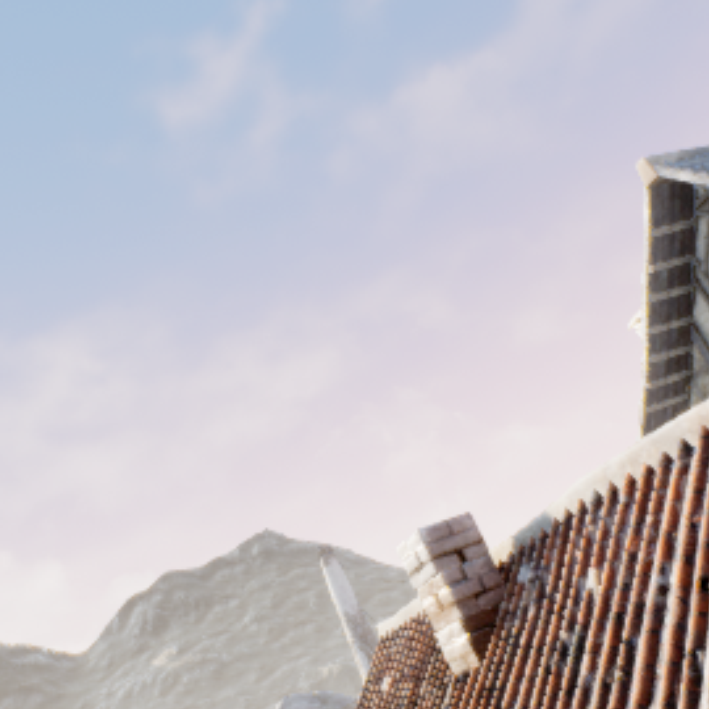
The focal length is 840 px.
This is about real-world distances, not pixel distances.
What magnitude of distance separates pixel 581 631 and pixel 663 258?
25.1 ft

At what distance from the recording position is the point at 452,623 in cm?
673

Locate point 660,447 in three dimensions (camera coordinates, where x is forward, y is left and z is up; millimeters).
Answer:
(5571, -1941, -654)

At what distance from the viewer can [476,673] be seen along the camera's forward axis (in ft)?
21.3

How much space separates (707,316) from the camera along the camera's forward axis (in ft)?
39.7

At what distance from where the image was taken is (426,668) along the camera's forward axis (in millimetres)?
7697

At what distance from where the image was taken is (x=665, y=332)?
1211cm

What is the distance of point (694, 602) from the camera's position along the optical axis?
4312 mm

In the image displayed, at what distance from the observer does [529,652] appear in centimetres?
588

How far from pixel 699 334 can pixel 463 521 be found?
6.55 m

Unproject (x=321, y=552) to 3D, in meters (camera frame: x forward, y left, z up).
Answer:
(34.83, 1.51, -8.64)

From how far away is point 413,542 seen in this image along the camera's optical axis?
23.1 feet

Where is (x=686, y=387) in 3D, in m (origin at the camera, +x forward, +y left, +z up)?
(12.52, -4.68, -0.60)

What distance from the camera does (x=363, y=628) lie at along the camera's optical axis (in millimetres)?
33272

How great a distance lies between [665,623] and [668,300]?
818cm
